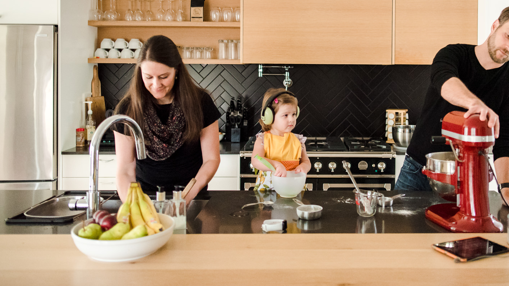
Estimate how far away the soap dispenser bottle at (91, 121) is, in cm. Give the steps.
Opposite edges: (88, 100), (90, 141)
Real size ~ 31.9 cm
Apparent size = sqrt((90 - 88)**2 + (141 - 100)**2) = 41 px
Focal length ~ 440 px
Depth = focal length * real size / apparent size = 440 * 31.9 / 41 = 342.3 cm
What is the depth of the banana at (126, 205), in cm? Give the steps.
Opposite edges: (129, 186), (124, 223)
Real size ~ 9.9 cm
Apparent size = sqrt((129 - 124)**2 + (223 - 186)**2) = 37 px
Depth = focal length * real size / apparent size = 440 * 9.9 / 37 = 117.7 cm
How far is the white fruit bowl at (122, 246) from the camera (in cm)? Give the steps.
Opposite edges: (73, 240), (174, 229)
Real size ~ 25.3 cm
Apparent size = sqrt((174 - 73)**2 + (240 - 229)**2) = 102 px
Depth = focal length * real size / apparent size = 440 * 25.3 / 102 = 109.1 cm
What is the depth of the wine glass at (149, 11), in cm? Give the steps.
Opposite edges: (150, 0), (148, 21)
Real size ~ 17.8 cm
Apparent size = sqrt((150 - 148)**2 + (21 - 0)**2) = 21 px
Depth = focal length * real size / apparent size = 440 * 17.8 / 21 = 373.0 cm
